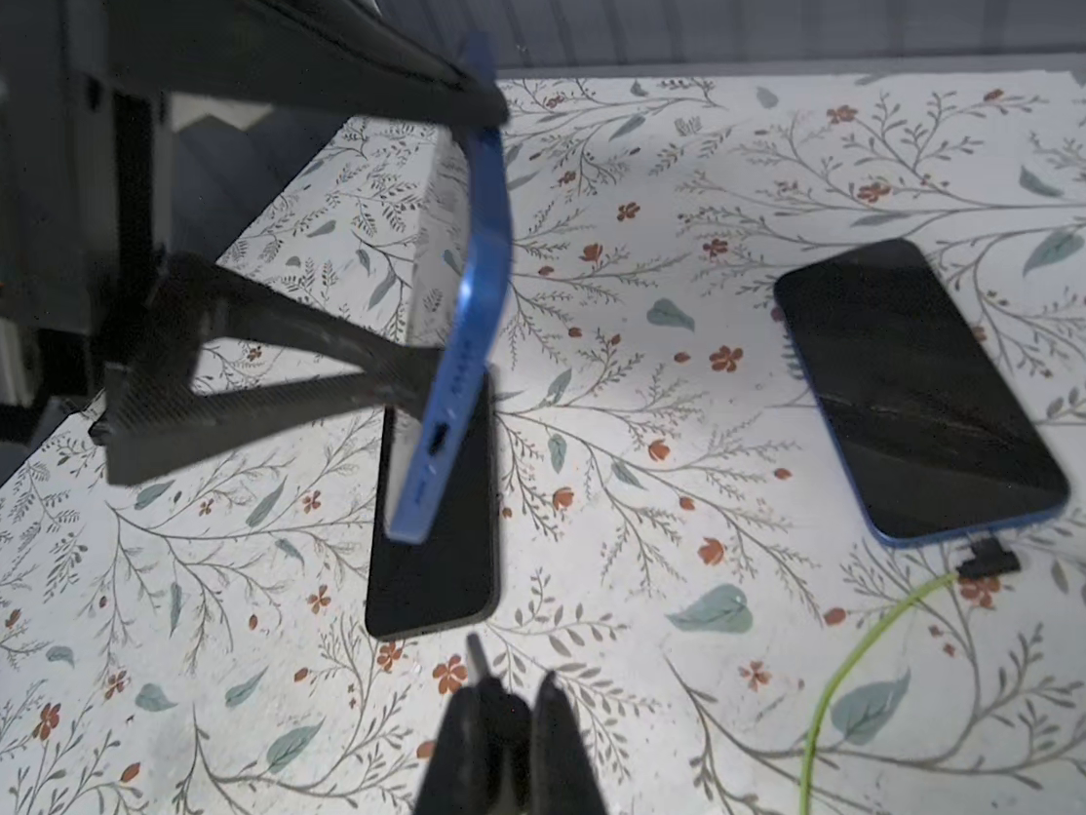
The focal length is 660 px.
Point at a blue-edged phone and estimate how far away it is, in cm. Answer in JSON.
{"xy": [951, 470], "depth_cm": 26.3}
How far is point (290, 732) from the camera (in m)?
0.311
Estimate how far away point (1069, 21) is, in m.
0.392
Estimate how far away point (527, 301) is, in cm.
43.1
